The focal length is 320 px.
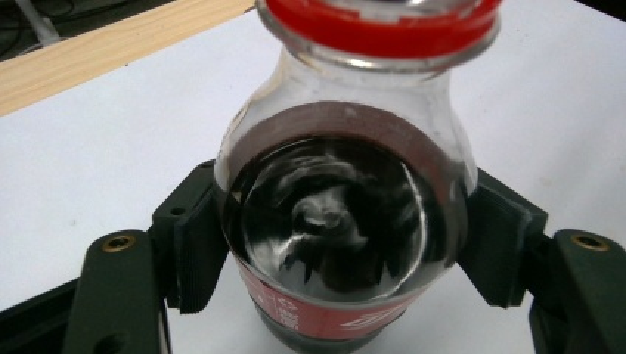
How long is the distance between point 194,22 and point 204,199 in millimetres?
290

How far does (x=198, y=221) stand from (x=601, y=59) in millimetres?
374

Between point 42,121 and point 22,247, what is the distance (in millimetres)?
93

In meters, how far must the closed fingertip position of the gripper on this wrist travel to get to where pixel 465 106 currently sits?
0.175

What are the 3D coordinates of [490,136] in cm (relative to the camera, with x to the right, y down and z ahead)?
(12.7, -2.8, 22.4)

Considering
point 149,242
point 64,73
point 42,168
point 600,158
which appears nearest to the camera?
point 149,242

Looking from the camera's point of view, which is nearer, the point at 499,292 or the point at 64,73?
the point at 499,292

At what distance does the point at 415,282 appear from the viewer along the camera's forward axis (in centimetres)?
6.9

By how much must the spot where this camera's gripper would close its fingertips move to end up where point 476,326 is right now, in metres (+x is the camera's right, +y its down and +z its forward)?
(0.070, 0.067, 0.043)

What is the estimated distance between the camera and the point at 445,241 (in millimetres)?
71

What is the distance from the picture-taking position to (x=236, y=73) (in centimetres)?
24.9

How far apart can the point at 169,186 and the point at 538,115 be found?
266mm

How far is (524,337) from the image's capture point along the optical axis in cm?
15.4

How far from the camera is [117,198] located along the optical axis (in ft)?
0.602

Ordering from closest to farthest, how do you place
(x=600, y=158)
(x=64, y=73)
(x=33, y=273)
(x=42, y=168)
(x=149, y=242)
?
(x=149, y=242)
(x=33, y=273)
(x=42, y=168)
(x=600, y=158)
(x=64, y=73)

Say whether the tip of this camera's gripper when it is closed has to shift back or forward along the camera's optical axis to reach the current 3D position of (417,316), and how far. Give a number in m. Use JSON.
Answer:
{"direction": "forward", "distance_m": 0.044}

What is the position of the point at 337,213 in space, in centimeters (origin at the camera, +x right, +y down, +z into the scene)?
(0.5, 0.7, 6.4)

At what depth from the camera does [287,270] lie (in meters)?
0.067

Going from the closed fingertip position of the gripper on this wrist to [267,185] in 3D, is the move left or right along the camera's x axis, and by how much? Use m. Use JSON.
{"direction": "left", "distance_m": 0.020}

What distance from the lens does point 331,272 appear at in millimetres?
65

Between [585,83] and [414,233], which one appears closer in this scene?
[414,233]

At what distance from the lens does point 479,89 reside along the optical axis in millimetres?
251

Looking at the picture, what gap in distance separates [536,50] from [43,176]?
0.393 metres

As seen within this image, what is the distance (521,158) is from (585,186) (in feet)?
0.135

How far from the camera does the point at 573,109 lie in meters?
0.245

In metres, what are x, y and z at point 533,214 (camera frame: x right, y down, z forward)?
(0.048, 0.008, 0.068)

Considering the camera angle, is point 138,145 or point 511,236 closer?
point 511,236
